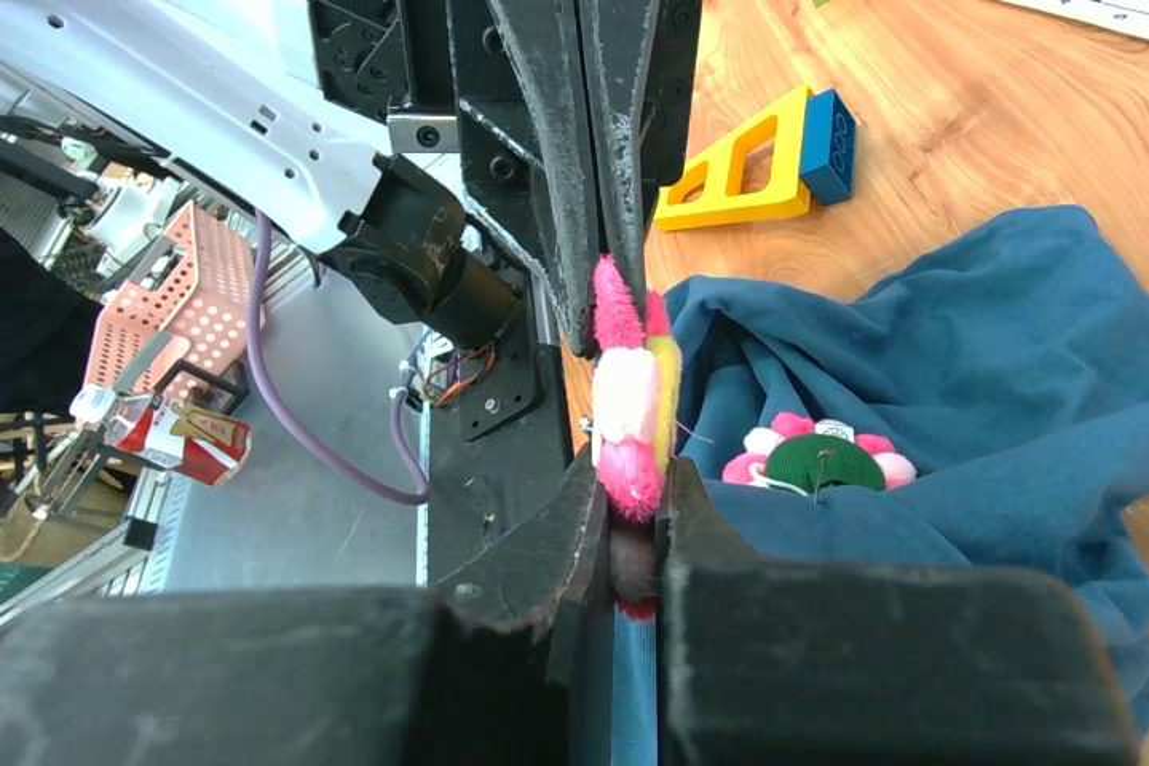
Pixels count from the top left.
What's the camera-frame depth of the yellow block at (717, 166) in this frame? ~18.0 in
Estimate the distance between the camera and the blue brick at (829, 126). ~15.9 in
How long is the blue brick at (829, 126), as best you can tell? ~2.7 in
